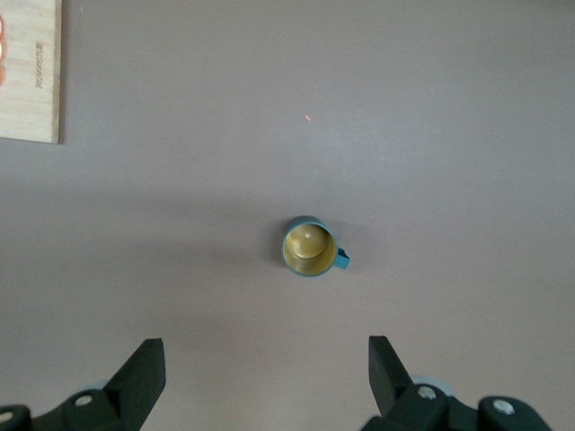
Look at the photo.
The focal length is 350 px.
In the photo, is the cup right or left of the wooden cutting board @ [30, 21]?
Right
Quick one: the cup wider than 20 cm? (yes/no)
No
From what you can see on screen, is the wooden cutting board @ [30, 21] up or down from the cup?
Up
